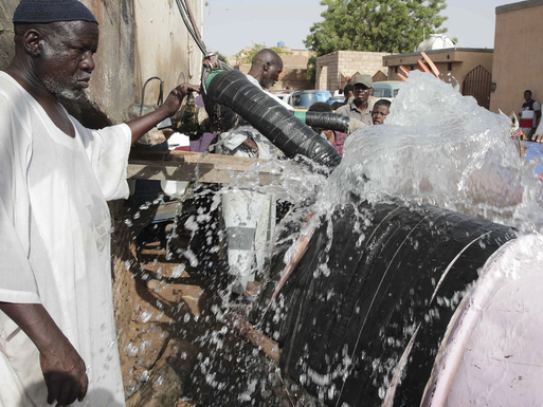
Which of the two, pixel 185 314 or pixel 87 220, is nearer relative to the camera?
pixel 87 220

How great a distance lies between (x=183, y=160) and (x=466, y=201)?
159cm

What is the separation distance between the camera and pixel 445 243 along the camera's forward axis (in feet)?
4.27

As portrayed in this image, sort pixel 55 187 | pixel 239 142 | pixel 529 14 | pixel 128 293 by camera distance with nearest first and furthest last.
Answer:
pixel 55 187 < pixel 239 142 < pixel 128 293 < pixel 529 14

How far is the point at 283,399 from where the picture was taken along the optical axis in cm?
193

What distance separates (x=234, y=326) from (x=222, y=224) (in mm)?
1829

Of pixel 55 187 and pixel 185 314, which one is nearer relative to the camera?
pixel 55 187

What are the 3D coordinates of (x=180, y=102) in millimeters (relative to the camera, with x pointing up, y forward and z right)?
(501, 2280, -446)

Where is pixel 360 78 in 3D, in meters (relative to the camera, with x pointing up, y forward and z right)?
(1.48, 5.32, 1.06)

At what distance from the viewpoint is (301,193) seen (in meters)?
2.26

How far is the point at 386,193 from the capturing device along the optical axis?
1.76 m

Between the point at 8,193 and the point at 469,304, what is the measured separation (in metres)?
1.27

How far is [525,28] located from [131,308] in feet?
43.4

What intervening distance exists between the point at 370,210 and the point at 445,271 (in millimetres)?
447

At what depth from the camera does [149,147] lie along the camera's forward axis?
10.1 feet

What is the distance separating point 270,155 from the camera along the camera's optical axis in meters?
3.42

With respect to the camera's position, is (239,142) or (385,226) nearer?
(385,226)

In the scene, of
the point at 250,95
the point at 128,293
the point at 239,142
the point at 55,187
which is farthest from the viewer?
the point at 128,293

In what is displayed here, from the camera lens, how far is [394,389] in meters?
1.20

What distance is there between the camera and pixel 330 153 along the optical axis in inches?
90.3

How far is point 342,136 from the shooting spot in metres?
4.61

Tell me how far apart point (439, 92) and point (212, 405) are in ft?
7.32

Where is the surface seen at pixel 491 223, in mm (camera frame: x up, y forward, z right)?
(-65, 1407, 705)
